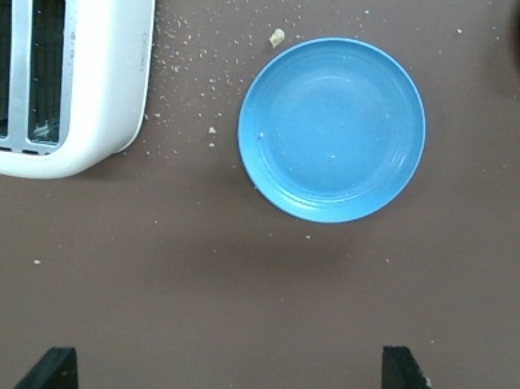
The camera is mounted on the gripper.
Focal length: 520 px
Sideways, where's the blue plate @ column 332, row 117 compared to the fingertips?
right by 8.3 cm
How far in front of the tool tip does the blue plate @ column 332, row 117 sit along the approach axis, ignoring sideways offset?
40.5 cm
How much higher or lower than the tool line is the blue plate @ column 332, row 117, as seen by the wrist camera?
up by 7.6 cm
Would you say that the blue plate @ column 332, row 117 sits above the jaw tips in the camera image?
yes
